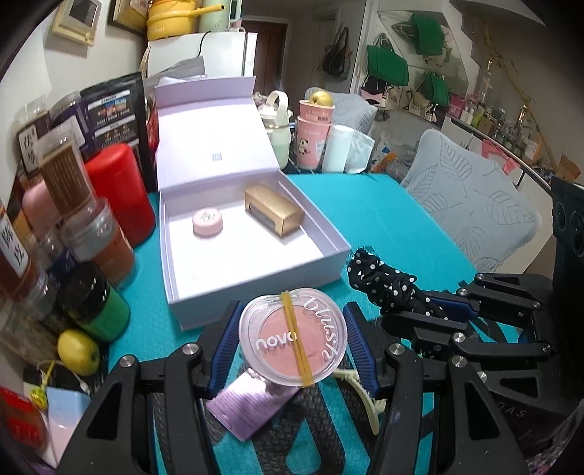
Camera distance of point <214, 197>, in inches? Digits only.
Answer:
14.8
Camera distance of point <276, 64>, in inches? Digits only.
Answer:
110.8
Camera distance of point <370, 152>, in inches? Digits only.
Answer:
19.6
